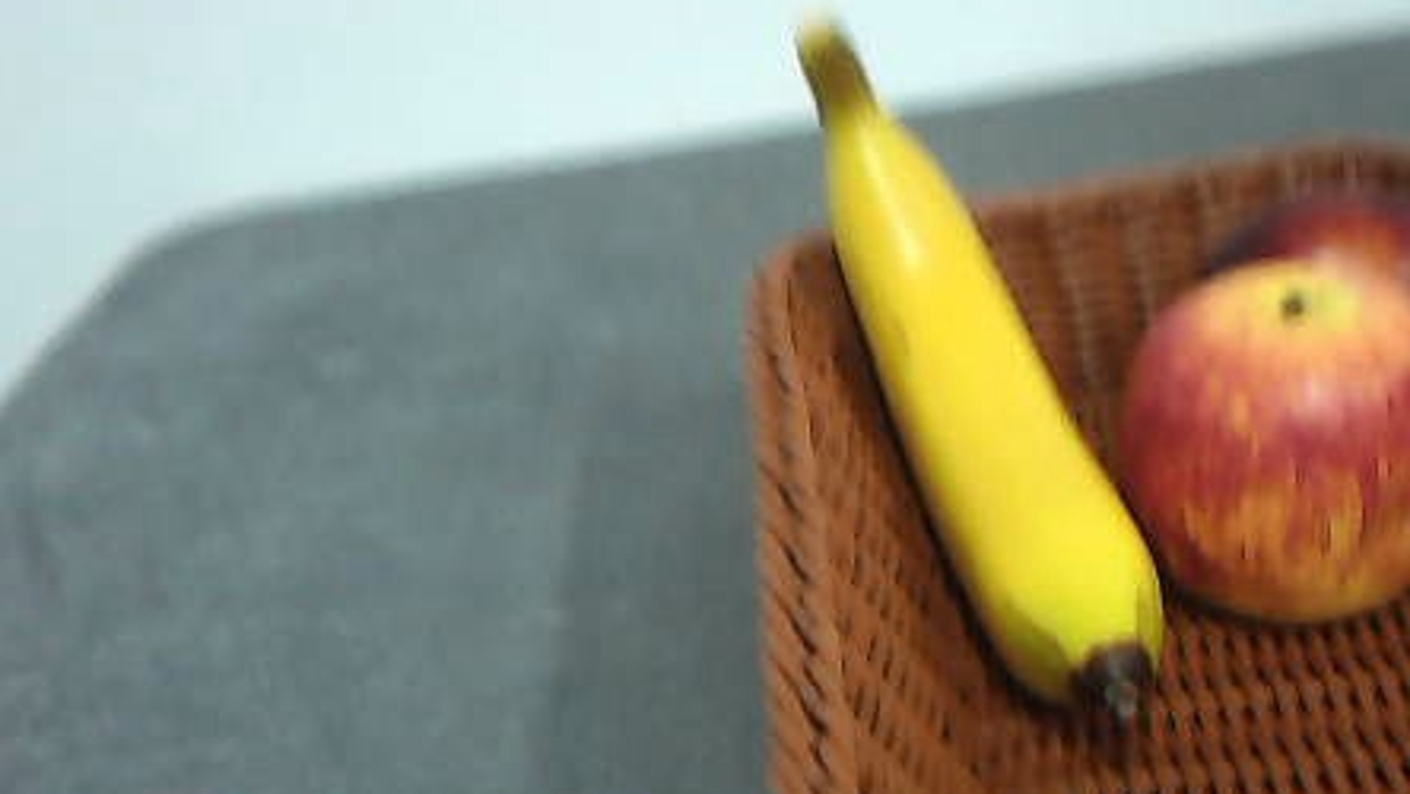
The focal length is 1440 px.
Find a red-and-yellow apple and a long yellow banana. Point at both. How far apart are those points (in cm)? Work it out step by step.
Red-and-yellow apple: pixel (1294, 389), depth ≈ 27.8 cm
Long yellow banana: pixel (1046, 547), depth ≈ 27.5 cm
Gap in the image plane ≈ 5.7 cm
Depth gap = 27.8 − 27.5 = 0.3 cm
Straight-line distance = √(gap in the image plane² + depth gap²) = √(5.7² + 0.3²) = 5.7 cm
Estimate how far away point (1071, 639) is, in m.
0.263
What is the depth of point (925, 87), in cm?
69.0
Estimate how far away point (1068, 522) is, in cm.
28.0
